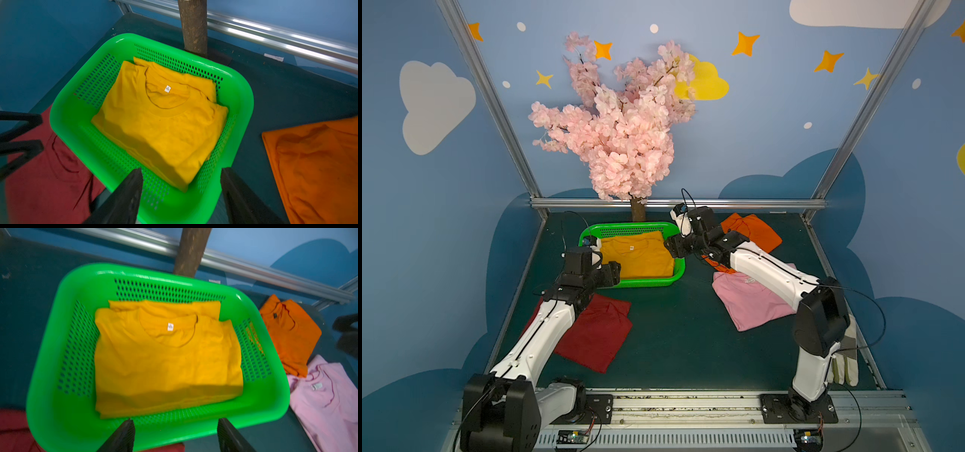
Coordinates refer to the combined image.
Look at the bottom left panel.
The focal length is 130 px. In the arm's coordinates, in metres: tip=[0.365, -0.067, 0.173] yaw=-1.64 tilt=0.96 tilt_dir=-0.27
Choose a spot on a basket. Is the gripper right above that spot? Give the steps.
Basket: at (48, 383)
Where the gripper would land: (155, 412)
Error right in the image ≈ -0.122 m
Error up in the image ≈ 0.027 m
Image right, in the arm's axes = (cos(yaw), sin(yaw)) = (cos(-1.64), sin(-1.64)) = (-0.069, -0.998)
Image up, in the arm's axes = (-sin(yaw), cos(yaw)) = (0.998, -0.069)
Move = error right × image right + error up × image up = -0.122 × (-0.069, -0.998) + 0.027 × (0.998, -0.069) = (0.035, 0.120) m
New position = tip + move = (0.365, -0.067) + (0.035, 0.120) = (0.400, 0.053) m
Length of the move = √(0.035² + 0.120²) = 0.125 m
Lined up (within 0.02 m)? 0.125 ≥ 0.02, so no
